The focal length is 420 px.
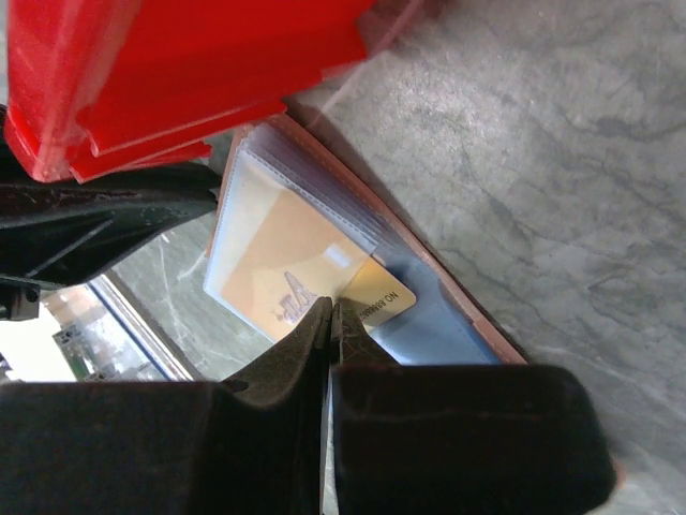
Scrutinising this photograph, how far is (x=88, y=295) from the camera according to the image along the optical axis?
22.06 inches

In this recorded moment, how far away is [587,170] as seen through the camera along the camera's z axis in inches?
3.47

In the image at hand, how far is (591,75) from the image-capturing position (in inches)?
3.15

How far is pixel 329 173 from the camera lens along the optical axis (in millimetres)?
132

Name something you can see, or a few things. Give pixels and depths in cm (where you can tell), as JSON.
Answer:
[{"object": "clear sleeves", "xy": [257, 182]}, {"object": "gold card", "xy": [279, 258], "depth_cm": 15.5}]

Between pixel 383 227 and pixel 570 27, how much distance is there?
0.228 feet

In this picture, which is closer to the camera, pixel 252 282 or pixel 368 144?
pixel 368 144

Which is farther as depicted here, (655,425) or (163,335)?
(163,335)

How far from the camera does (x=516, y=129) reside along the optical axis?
0.094 metres

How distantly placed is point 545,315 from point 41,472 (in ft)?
0.361

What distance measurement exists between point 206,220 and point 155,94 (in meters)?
0.156

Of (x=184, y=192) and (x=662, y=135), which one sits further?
(x=184, y=192)

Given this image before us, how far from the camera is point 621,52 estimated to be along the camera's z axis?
7.5 centimetres

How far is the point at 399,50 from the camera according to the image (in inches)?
4.06

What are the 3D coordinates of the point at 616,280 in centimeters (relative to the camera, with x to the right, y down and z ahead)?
(6.0, 0.6, 9.5)

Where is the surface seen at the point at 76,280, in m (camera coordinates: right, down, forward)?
(-0.121, 0.011, 0.184)

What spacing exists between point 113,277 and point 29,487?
0.425 metres

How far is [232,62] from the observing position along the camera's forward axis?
2.86 inches
